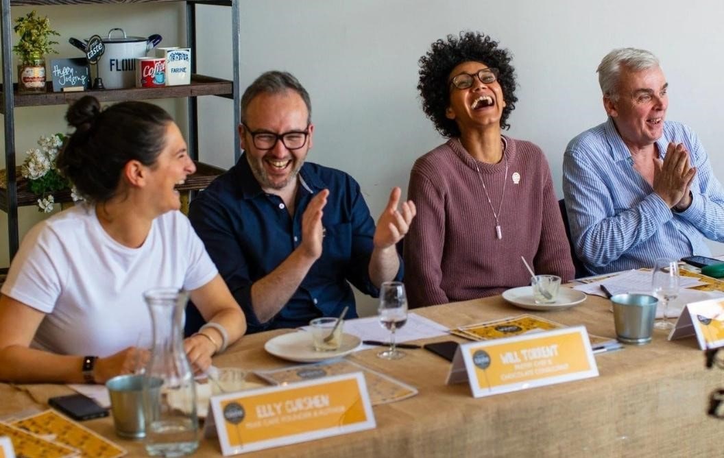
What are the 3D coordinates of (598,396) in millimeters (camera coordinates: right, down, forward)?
(428, 304, 1789)

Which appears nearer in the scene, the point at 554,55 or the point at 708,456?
the point at 708,456

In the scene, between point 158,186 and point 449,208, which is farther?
point 449,208

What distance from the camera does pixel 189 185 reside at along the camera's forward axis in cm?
312

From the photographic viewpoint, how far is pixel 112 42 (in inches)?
116

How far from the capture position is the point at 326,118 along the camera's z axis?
3.54 meters

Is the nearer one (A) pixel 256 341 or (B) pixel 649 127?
(A) pixel 256 341

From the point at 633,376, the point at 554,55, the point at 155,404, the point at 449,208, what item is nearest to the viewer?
the point at 155,404

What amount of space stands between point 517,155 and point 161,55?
3.74 feet

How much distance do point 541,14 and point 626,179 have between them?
0.98m

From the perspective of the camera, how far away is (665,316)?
2166 mm

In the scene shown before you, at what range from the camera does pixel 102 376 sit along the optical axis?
1.75 meters

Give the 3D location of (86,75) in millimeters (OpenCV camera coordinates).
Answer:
(-823, -460, 2949)

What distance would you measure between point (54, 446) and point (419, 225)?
1.57 m

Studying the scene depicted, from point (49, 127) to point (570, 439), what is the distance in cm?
205

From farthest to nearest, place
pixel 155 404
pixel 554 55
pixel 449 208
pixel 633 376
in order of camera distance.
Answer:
1. pixel 554 55
2. pixel 449 208
3. pixel 633 376
4. pixel 155 404

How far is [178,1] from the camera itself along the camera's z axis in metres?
3.27

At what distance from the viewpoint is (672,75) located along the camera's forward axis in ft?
13.6

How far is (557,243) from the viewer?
9.95 feet

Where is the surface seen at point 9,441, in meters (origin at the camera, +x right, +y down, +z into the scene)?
(-0.49, 0.30, 1.38)

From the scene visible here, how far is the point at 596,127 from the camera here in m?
3.28

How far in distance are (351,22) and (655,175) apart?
1192mm

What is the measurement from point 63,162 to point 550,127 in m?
2.43
